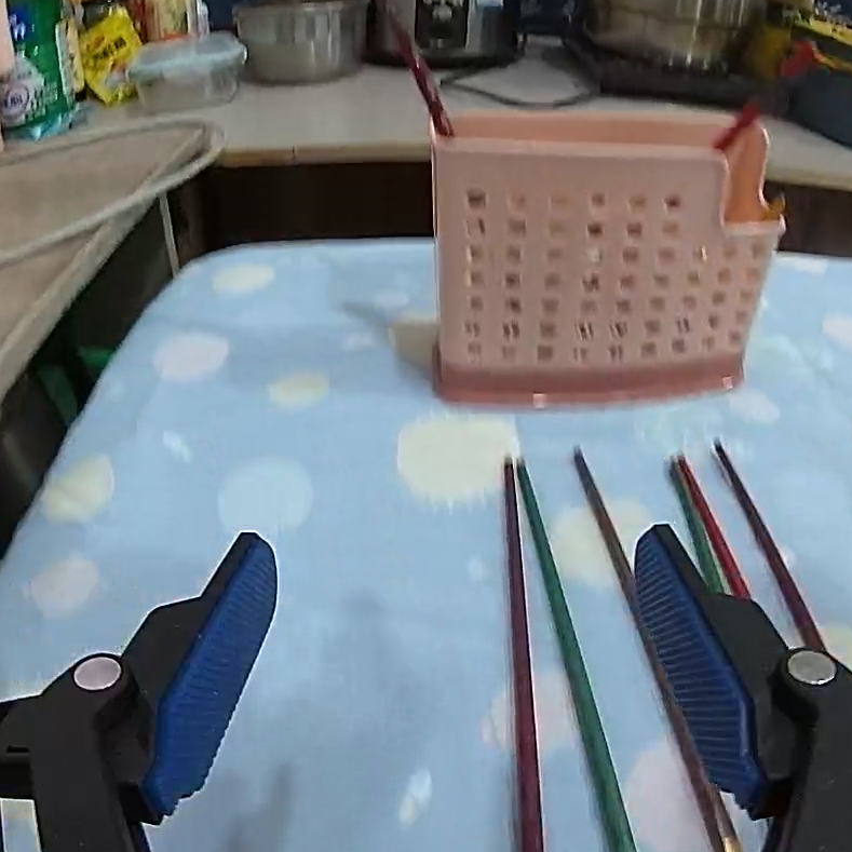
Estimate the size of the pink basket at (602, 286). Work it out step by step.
True size ≈ 15.9 cm
Edges: (606, 112), (607, 402)
Size in pixels = √((607 - 606)² + (402 - 112)²) = 290 px
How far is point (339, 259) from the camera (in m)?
0.498
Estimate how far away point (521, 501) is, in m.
0.305
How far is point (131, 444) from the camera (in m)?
0.328
